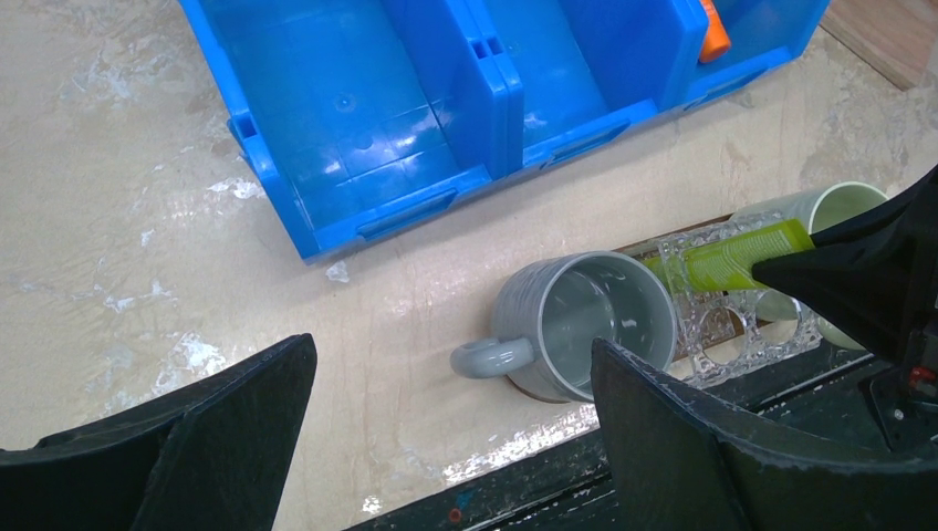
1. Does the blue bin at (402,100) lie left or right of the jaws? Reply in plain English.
Relative to my fingers, the blue bin at (402,100) is on my left.
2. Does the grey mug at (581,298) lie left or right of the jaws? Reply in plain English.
Relative to my fingers, the grey mug at (581,298) is on my right.
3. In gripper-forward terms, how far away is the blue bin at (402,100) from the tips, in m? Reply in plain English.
The blue bin at (402,100) lies ahead of the gripper tips, along the gripper axis, by 0.280 m.
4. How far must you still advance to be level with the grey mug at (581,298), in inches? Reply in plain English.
Counting only the direction the gripper points, the grey mug at (581,298) is ahead of the jaw tips by 5.6 in.
